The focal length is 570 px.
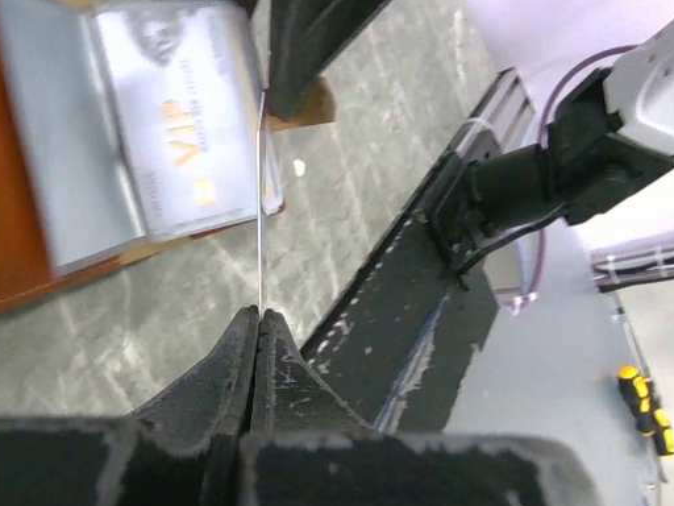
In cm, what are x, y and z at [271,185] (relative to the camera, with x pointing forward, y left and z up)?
(27.1, 3.2, 3.2)

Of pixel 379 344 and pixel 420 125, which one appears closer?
pixel 379 344

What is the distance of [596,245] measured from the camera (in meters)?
0.80

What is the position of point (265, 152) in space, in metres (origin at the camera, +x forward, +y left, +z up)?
(0.263, 0.034, 0.047)

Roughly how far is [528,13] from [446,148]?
289 millimetres

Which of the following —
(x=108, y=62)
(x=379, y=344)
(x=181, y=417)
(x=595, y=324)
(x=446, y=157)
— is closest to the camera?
(x=181, y=417)

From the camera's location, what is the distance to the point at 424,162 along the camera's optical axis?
1.526 feet

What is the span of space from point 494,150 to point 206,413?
1.746ft

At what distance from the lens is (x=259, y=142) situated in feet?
0.85

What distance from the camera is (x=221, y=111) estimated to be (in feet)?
0.80

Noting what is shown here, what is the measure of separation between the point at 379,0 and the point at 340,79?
0.14 meters

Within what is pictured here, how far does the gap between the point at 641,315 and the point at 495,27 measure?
0.53 metres

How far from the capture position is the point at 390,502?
0.103ft

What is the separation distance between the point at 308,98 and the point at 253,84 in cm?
2.9

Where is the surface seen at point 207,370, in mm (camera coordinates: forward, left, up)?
(98, 23, -21)

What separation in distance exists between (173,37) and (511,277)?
0.41 metres

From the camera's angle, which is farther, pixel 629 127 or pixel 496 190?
pixel 496 190

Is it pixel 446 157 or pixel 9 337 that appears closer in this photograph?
pixel 9 337

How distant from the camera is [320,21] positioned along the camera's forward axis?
0.24 metres

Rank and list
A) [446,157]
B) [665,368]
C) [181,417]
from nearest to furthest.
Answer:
[181,417] < [446,157] < [665,368]

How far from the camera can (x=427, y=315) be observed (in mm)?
404

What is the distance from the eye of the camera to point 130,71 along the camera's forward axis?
0.712 feet

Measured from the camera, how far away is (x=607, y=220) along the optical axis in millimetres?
778
